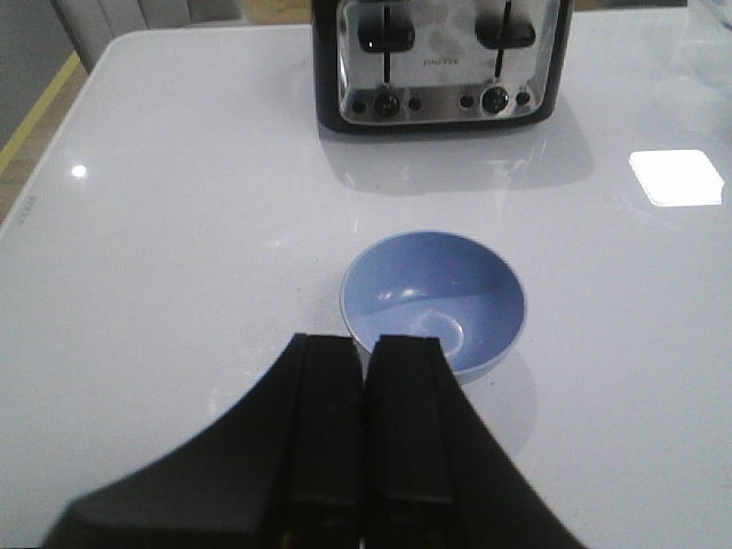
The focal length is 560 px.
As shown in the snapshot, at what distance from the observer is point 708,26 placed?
2.230 ft

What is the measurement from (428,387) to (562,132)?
58.8 cm

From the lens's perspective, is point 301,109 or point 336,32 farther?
point 301,109

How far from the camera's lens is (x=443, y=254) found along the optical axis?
1.502 feet

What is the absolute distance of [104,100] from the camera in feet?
2.289

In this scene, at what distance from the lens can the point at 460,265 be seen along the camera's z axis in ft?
1.495

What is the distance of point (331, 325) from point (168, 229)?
0.198 m

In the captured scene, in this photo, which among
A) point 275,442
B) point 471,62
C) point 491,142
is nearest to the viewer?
point 275,442

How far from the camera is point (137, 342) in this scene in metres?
0.451

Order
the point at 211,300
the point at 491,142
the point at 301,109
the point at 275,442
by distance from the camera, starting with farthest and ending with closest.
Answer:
1. the point at 301,109
2. the point at 491,142
3. the point at 211,300
4. the point at 275,442

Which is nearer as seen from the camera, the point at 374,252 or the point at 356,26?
the point at 374,252

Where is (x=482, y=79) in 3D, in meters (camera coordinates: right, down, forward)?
(0.119, -0.176, 0.584)

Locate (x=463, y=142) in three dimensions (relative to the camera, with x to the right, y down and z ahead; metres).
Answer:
(0.107, -0.118, 0.620)

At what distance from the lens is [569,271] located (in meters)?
0.488

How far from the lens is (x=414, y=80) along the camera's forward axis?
581 mm

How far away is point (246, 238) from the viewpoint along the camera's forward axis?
0.528 m

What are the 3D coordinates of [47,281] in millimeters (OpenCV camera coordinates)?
(-281, 29, 498)

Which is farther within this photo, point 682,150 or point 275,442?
point 682,150

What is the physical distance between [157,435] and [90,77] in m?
0.537

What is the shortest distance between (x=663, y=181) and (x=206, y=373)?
18.44 inches

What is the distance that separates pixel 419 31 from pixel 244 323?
322mm

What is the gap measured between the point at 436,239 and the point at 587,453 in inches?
7.36

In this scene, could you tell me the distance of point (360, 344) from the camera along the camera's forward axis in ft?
1.231
